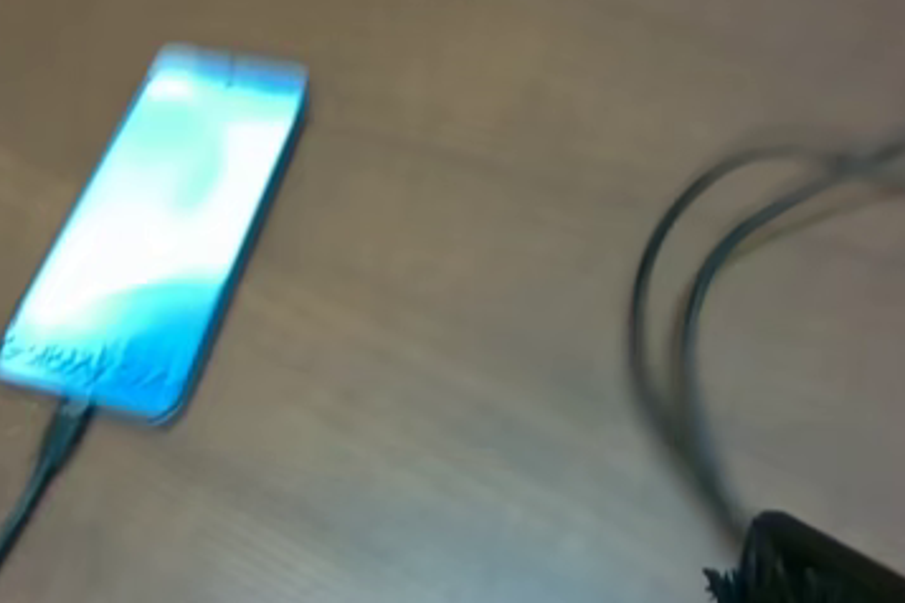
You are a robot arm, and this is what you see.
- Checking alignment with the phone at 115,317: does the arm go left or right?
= left
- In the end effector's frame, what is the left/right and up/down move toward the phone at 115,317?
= 3.4 in to the left; 3.1 in down.
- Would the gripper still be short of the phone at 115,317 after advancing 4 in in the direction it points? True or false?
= True.
